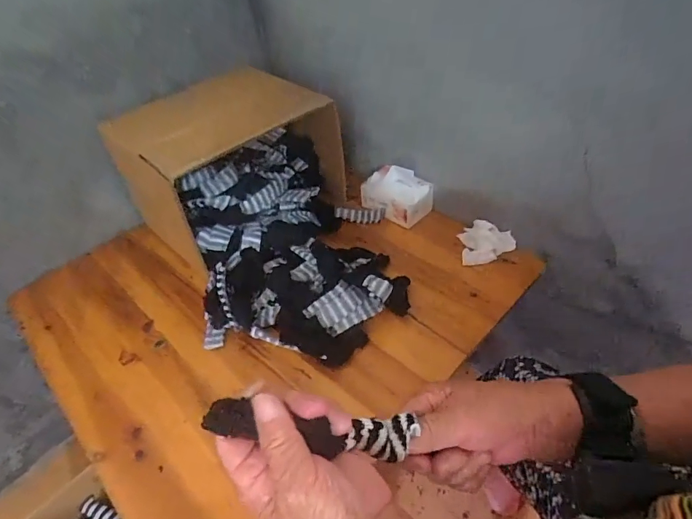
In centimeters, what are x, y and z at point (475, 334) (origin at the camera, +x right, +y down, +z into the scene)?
(20.7, 12.0, 67.7)

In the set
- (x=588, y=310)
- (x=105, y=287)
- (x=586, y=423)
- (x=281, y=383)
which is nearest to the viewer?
(x=586, y=423)

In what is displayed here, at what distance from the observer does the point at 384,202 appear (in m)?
0.88

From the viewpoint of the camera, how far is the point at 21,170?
0.75 metres

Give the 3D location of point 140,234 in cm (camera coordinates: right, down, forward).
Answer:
(-45.0, -5.5, 92.9)

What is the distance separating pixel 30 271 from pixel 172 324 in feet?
1.07

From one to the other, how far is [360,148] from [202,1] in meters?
0.44

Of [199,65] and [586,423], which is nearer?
[586,423]

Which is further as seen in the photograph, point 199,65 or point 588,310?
point 199,65

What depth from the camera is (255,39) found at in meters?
0.95

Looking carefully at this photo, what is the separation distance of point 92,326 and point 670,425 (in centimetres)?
81.9

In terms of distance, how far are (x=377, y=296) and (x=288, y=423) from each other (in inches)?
17.12

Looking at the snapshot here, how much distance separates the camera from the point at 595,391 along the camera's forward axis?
0.30 m

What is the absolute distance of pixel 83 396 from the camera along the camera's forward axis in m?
0.65

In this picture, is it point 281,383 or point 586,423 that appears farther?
point 281,383

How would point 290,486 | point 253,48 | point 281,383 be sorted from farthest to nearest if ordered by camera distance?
point 253,48, point 281,383, point 290,486

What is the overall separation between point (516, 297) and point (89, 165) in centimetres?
83.3

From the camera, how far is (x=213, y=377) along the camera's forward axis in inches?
26.20

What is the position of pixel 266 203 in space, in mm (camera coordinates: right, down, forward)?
(-157, -111, 834)

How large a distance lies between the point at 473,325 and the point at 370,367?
0.596 feet

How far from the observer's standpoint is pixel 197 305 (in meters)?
0.78

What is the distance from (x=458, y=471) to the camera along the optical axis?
0.31m

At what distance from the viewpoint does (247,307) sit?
743mm
